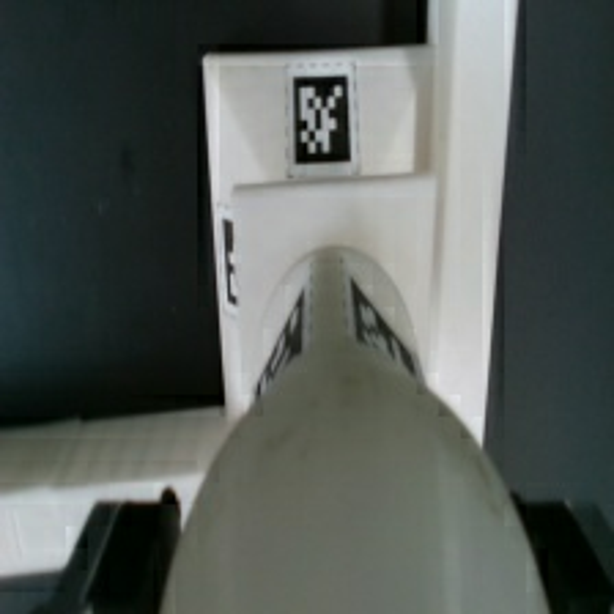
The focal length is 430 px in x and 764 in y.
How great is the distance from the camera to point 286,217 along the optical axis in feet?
0.39

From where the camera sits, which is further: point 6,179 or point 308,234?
point 6,179

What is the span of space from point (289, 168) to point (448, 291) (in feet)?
0.21

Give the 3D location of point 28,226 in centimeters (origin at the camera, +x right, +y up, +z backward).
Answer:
(-11.5, 1.7, -17.6)

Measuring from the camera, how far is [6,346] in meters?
0.19

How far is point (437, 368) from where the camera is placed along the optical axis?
0.17 meters

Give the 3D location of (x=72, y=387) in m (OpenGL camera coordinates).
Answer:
(-0.105, -0.021, -0.192)

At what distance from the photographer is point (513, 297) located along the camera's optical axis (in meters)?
0.20

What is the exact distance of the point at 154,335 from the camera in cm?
19.0

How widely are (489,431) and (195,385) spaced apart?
14.1 centimetres

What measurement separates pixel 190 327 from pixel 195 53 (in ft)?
0.21

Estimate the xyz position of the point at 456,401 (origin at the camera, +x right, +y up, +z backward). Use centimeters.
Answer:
(5.8, -2.2, -17.3)

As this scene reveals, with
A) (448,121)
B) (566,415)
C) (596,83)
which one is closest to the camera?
(448,121)

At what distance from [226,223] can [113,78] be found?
53 millimetres

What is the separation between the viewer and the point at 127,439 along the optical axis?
0.614 feet

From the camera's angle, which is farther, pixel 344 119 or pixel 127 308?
pixel 127 308

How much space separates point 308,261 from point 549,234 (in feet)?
0.43

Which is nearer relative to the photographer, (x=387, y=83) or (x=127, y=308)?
(x=387, y=83)

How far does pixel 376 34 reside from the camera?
0.17 metres

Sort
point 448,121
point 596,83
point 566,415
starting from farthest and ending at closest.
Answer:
point 566,415 → point 596,83 → point 448,121

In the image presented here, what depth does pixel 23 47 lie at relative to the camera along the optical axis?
0.16m

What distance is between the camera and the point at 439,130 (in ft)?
0.53

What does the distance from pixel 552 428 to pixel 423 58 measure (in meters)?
0.13
